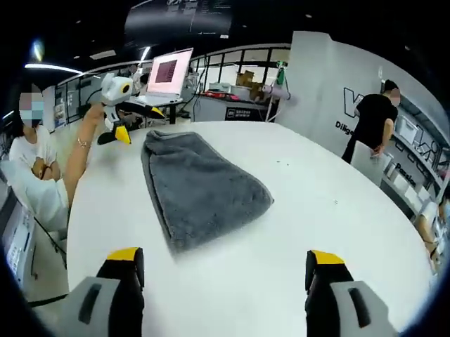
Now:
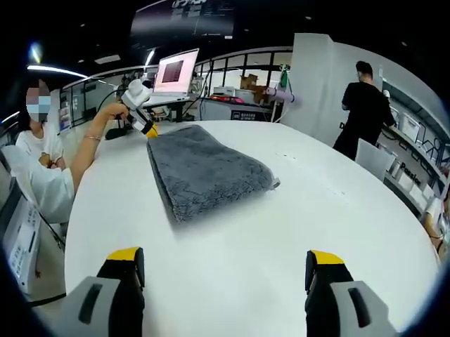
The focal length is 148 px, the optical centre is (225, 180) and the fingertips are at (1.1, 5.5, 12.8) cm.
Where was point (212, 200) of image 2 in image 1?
[210, 231]
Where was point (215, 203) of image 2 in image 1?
[213, 233]
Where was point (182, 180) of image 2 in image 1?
[180, 206]
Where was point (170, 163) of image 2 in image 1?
[167, 182]
